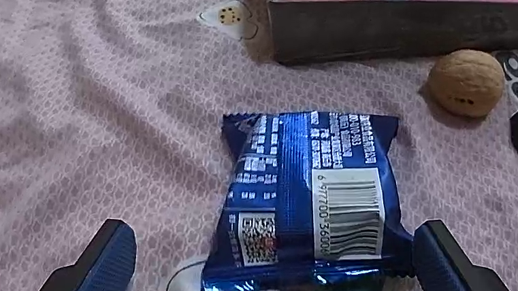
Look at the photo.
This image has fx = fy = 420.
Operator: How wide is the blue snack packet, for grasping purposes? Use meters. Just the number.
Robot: 0.05
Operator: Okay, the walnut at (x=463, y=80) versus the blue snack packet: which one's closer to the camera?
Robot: blue snack packet
